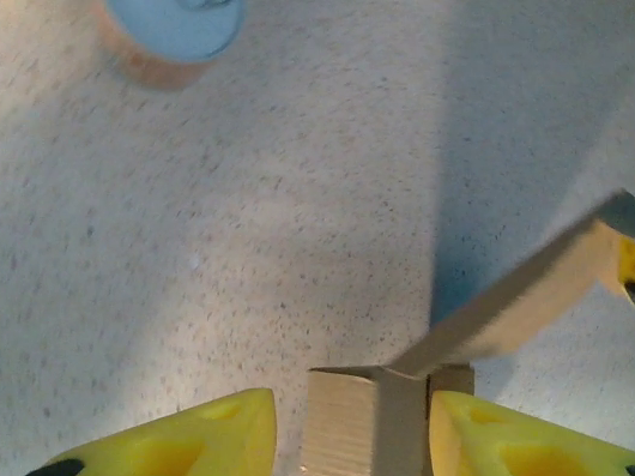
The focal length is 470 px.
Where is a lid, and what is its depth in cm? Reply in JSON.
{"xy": [180, 5], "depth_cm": 24.3}
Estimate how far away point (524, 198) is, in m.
0.496
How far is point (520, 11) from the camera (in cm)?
49.5
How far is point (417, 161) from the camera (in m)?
0.414
